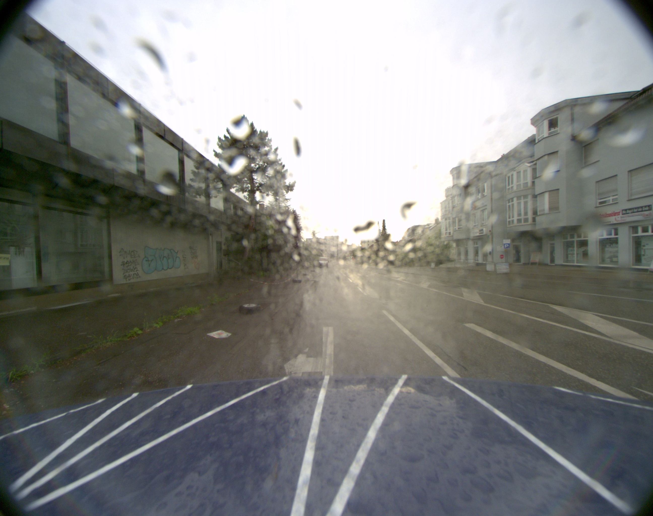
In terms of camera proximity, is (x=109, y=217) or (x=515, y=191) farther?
(x=515, y=191)

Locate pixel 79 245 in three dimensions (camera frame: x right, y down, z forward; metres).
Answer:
(-9.99, -0.62, 9.22)

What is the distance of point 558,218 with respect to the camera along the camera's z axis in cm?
1695

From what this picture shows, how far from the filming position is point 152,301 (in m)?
8.59

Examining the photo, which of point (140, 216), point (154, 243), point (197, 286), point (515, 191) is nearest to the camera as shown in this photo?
point (140, 216)

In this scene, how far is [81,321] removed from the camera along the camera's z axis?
229 inches

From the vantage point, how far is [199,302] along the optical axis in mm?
8543

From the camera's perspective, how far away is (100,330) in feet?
17.0

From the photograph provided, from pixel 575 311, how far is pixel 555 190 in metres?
16.0

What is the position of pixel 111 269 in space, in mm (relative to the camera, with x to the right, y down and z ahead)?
(-8293, 339, 8791)

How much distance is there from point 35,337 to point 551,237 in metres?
29.7

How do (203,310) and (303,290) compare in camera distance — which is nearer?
(203,310)

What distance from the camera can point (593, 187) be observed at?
1555 cm

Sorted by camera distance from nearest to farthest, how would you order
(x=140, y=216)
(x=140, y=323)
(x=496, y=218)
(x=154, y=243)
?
(x=140, y=323)
(x=140, y=216)
(x=154, y=243)
(x=496, y=218)

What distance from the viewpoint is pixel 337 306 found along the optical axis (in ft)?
27.1

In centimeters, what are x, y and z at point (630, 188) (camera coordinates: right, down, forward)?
(1770, -422, 1340)

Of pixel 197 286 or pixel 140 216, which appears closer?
pixel 140 216

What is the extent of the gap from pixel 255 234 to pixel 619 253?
25105mm

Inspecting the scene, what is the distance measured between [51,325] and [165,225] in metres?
7.30

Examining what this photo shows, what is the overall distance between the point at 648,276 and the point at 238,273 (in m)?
23.5

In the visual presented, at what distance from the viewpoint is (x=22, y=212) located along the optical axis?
21.1 ft

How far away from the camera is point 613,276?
13.1 m

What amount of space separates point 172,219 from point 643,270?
25206mm
